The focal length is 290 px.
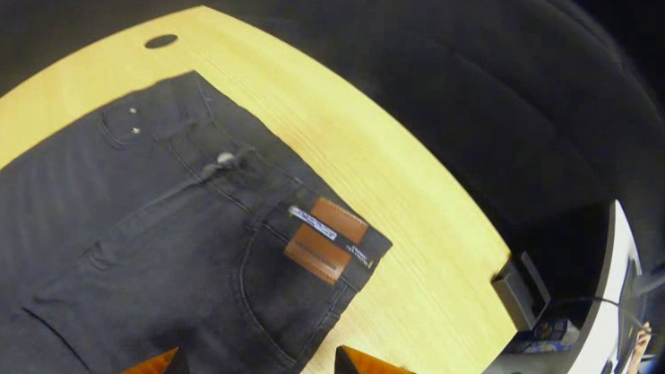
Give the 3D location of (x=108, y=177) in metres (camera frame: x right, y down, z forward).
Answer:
(-0.194, -0.019, 0.199)

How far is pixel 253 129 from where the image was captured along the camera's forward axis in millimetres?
271

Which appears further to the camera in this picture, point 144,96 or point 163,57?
point 163,57

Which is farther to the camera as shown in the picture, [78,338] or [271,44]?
[271,44]

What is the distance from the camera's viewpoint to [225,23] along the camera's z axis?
41.4cm

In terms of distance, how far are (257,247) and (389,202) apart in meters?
0.135

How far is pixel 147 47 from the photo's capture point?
0.340 metres

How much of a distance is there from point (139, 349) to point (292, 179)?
193 millimetres

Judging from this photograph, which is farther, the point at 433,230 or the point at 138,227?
the point at 433,230

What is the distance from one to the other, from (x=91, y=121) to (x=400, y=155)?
0.346 meters

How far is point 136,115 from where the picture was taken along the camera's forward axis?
0.247 m

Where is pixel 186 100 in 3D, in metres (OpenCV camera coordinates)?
(-0.150, -0.114, 0.273)

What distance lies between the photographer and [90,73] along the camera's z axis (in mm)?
288

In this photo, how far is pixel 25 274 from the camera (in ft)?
0.408

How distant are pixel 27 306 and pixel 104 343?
3.53 inches

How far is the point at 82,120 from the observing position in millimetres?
231

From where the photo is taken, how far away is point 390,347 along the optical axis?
197mm

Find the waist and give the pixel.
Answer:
(308, 236)
